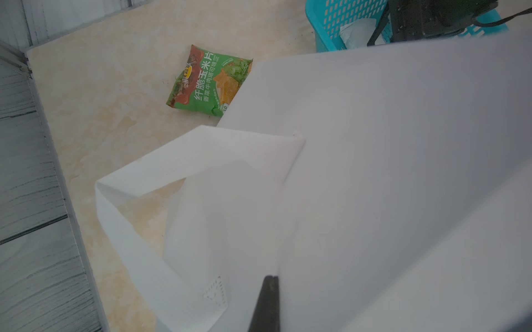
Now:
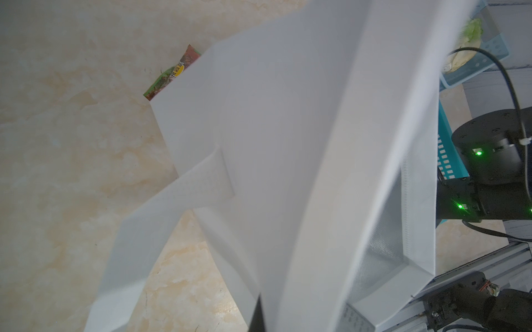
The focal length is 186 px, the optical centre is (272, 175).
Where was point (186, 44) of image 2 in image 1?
[189, 46]
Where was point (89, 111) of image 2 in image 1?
[132, 131]
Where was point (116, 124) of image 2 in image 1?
[153, 136]
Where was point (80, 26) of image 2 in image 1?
[109, 64]
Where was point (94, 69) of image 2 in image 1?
[127, 96]
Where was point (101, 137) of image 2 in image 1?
[145, 150]
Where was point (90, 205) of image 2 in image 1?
[151, 205]
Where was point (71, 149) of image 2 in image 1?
[128, 164]
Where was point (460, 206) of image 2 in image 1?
moved
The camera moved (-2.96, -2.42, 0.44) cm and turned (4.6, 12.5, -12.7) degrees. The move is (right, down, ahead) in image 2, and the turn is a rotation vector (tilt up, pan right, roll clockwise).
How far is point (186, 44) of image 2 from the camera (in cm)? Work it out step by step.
In image 1: (189, 46)
Lens distortion: small, but non-square pixels can throw off triangulation
Depth: about 37.5 cm
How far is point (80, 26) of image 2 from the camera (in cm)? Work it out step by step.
In image 1: (109, 64)
Lens distortion: small, but non-square pixels can throw off triangulation
Depth: about 33.2 cm
